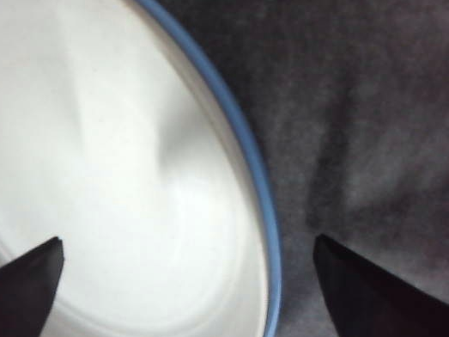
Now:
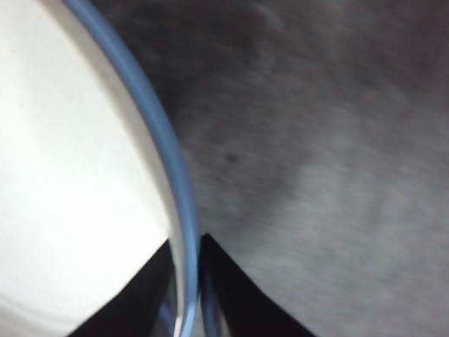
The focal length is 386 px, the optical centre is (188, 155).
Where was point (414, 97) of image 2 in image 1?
out of view
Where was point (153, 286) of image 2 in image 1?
on the gripper
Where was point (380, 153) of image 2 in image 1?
[416, 106]
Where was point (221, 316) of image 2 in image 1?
on the gripper
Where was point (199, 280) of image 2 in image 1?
on the gripper
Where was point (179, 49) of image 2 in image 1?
out of view
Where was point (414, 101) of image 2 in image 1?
out of view
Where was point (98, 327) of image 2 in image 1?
on the gripper
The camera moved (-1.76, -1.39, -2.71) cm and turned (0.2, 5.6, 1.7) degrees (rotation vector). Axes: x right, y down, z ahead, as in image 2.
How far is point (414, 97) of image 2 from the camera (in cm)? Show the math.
Match in image 1: out of view, so can't triangulate
Estimated depth ~ 12.8 cm
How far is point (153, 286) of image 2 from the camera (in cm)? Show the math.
Match in image 1: it moves with the camera, so can't triangulate
Estimated depth ~ 8.9 cm
